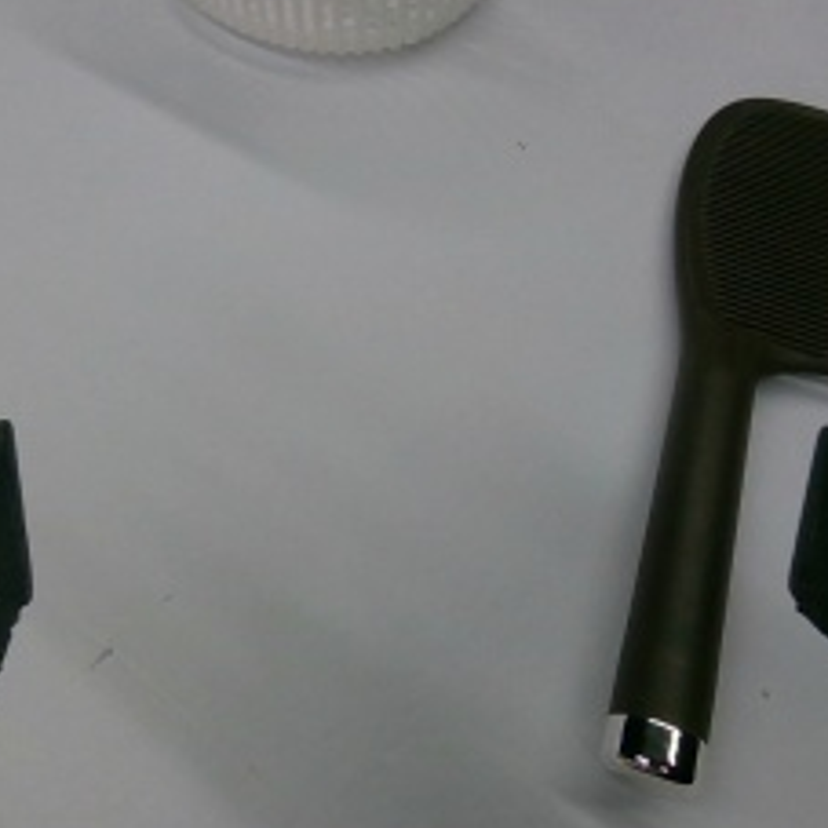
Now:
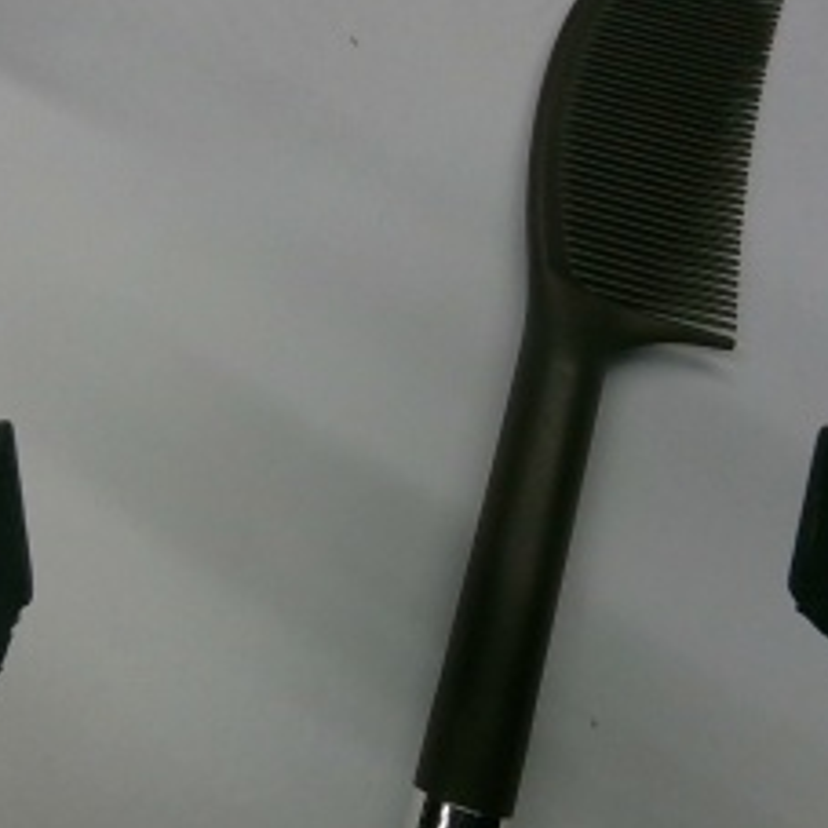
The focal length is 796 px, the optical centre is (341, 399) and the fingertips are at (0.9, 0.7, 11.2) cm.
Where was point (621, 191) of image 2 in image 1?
[756, 260]
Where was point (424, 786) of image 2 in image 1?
[623, 709]
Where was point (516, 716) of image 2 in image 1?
[706, 652]
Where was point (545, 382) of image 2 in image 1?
[706, 388]
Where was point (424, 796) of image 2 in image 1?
[625, 718]
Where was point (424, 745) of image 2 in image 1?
[617, 681]
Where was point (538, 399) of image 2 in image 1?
[699, 400]
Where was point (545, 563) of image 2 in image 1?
[719, 526]
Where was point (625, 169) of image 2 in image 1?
[757, 242]
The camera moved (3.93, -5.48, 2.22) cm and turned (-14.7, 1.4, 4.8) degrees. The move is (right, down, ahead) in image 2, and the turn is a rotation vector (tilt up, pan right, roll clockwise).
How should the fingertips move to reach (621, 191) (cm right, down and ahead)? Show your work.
Same point in image 1: (756, 260)
Lens distortion: small
Corrected for the turn = (756, 260) rotated by (14.7, -1.4, -4.8) degrees = (744, 0)
Parallax in y = 0 - 191 = -191 px
Pixels from centre = 0 - 399 = -399 px
Depth = (focal length * move down - pixels from centre * move ahead) / parallax = (796 * (-5.48) - (-399) * 2.22) / (-191) = (-4362.08 - (-885.78)) / (-191) = -3476.3 / (-191) = 18.2 cm
Right of the camera = (x - centre x) * depth / focal length = (621 - 341) * 18.2 / 796 = 6.4 cm
Down from the camera = (y - centre y) * depth / focal length = (191 - 399) * 18.2 / 796 = -4.8 cm
From the fingertips = (right, down, depth) - fingertips = (6.4, -4.8, 18.2) - (0.9, 0.7, 11.2) = (5.5, -5.5, 7.0) cm
Between the fingers? no
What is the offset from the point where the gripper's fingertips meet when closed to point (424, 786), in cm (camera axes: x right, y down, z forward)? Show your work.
Same point in image 1: (623, 709)
Lens distortion: small
Corrected for the turn = (623, 709) rotated by (14.7, -1.4, -4.8) degrees = (601, 468)
Parallax in y = 468 - 786 = -318 px
Pixels from centre = 468 - 399 = 69 px
Depth = (focal length * move down - pixels from centre * move ahead) / parallax = (796 * (-5.48) - 69 * 2.22) / (-318) = (-4362.08 - 153.18) / (-318) = -4515.26 / (-318) = 14.2 cm
Right of the camera = (x - centre x) * depth / focal length = (424 - 341) * 14.2 / 796 = 1.5 cm
Down from the camera = (y - centre y) * depth / focal length = (786 - 399) * 14.2 / 796 = 6.9 cm
From the fingertips = (right, down, depth) - fingertips = (1.5, 6.9, 14.2) - (0.9, 0.7, 11.2) = (0.6, 6.2, 3.0) cm
Between the fingers? no
